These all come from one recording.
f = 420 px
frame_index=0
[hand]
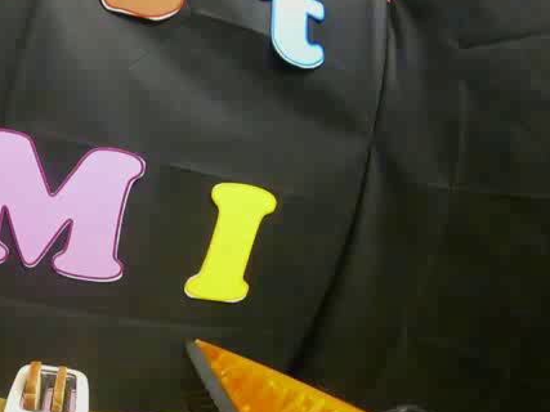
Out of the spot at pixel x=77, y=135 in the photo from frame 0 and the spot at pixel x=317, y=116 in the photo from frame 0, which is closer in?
the spot at pixel x=77, y=135 in the photo from frame 0
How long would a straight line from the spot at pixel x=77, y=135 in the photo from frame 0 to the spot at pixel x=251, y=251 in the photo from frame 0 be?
48.7 centimeters
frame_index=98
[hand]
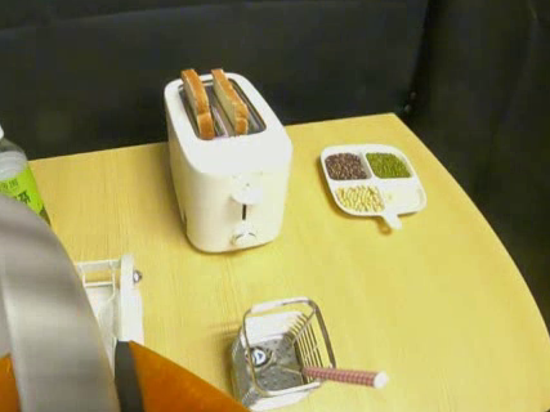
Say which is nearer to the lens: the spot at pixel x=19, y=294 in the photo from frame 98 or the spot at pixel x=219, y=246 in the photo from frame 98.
the spot at pixel x=19, y=294 in the photo from frame 98
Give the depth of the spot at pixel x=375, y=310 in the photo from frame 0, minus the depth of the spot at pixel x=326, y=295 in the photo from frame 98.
55.1 centimeters
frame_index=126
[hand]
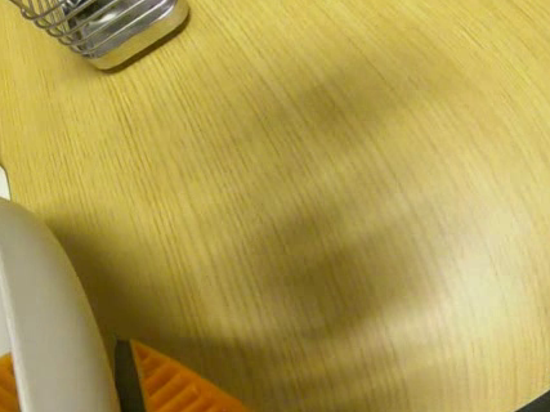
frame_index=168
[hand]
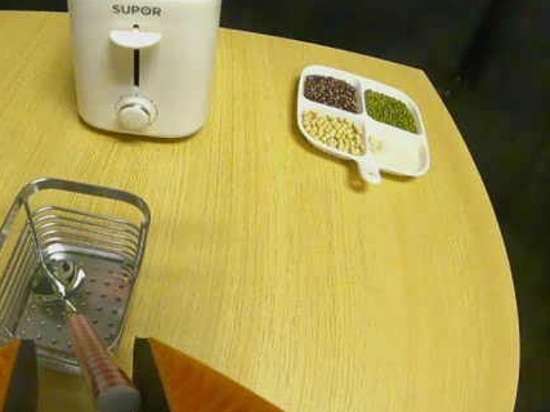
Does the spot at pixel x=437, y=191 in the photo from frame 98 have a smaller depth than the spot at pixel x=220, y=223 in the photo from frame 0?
yep
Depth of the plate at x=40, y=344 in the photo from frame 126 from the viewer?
8.5 centimeters
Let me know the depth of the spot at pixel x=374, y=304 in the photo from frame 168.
32.6 centimeters
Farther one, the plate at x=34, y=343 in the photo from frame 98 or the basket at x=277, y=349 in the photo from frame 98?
the basket
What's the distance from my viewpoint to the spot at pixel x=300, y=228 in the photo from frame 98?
58.7 centimeters
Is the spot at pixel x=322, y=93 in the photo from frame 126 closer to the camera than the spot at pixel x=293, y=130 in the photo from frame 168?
yep
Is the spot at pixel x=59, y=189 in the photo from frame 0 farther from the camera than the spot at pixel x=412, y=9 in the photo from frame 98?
nope
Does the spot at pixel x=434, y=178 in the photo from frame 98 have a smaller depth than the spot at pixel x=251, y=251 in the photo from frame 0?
yep
